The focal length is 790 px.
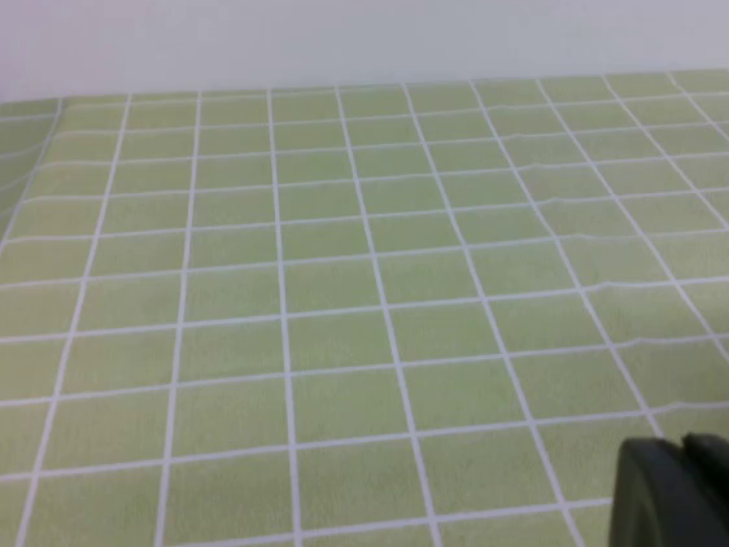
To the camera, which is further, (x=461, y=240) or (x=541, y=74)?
(x=541, y=74)

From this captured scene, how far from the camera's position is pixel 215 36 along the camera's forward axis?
2.020ft

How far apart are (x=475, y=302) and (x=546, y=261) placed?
2.30 inches

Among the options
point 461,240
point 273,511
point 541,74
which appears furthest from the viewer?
point 541,74

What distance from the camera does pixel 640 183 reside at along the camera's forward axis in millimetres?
519

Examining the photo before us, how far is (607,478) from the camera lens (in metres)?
0.323

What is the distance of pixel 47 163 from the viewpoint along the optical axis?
0.542 metres

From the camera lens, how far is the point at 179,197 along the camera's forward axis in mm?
506

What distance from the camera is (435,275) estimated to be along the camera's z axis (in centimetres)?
43.8

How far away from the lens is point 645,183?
51.9 cm

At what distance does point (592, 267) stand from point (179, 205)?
25.3 centimetres

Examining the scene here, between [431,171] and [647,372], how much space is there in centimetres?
21.7

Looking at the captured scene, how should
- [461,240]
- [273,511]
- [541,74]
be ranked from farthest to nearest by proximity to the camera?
[541,74]
[461,240]
[273,511]

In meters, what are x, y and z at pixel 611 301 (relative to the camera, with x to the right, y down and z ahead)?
(0.131, 0.015, 0.417)

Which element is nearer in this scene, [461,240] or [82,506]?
[82,506]

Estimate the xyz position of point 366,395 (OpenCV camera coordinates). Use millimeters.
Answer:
(1, 57, 363)

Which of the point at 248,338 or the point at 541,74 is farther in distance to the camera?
the point at 541,74

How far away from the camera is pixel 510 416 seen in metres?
0.351

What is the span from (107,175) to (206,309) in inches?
6.52

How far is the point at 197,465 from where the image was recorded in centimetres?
33.2

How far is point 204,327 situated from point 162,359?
29 millimetres

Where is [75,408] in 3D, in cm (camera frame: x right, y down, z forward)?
(-13.0, 6.1, 35.8)

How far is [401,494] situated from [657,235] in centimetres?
24.6
